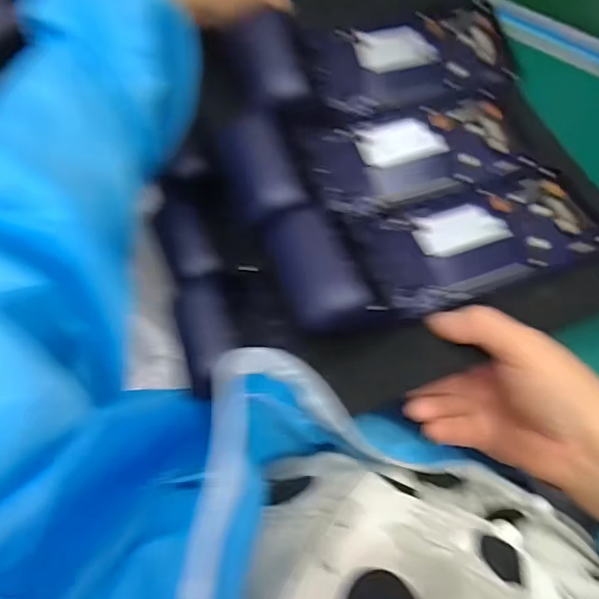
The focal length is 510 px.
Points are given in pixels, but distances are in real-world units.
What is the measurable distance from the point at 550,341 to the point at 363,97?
231 millimetres

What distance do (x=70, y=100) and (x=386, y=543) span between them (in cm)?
26.1

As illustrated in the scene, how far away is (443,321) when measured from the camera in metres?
0.31

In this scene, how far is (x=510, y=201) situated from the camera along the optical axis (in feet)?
1.21

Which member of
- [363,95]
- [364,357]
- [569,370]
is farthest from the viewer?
[363,95]

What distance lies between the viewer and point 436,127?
393mm

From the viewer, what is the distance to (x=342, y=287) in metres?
0.29

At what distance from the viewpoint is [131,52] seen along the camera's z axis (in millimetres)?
285

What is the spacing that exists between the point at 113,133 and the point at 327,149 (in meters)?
0.16

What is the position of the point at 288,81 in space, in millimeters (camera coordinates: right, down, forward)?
(-7, -150, 353)

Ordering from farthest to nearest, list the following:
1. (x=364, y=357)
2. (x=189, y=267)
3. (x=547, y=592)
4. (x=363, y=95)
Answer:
1. (x=363, y=95)
2. (x=189, y=267)
3. (x=364, y=357)
4. (x=547, y=592)

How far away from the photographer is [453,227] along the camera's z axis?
0.36 metres

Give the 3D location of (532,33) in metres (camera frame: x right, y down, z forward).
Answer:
(0.222, -0.252, 0.492)

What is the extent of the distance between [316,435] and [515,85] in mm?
317

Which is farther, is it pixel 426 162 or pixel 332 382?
pixel 426 162

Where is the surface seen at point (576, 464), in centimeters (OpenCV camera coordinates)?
(15.5, 9.2, 28.5)

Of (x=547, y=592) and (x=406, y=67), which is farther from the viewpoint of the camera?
(x=406, y=67)

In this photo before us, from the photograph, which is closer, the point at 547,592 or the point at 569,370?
the point at 547,592

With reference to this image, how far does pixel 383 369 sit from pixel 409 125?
7.62 inches

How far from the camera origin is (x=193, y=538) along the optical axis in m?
0.14

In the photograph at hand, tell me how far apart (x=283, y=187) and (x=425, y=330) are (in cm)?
12.7

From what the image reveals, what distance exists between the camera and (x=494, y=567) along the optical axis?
0.22m

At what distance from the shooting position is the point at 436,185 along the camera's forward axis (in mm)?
374
